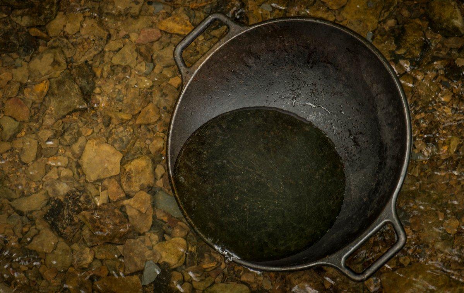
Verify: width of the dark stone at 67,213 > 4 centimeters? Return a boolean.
true
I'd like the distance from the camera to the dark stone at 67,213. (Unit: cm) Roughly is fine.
67 centimeters
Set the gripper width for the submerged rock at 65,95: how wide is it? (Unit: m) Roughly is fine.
0.06 meters
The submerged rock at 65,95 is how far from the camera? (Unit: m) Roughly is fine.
0.69 meters
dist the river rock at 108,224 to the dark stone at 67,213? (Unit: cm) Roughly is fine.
7 centimeters
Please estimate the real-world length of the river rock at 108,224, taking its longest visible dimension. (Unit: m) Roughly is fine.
0.09 meters
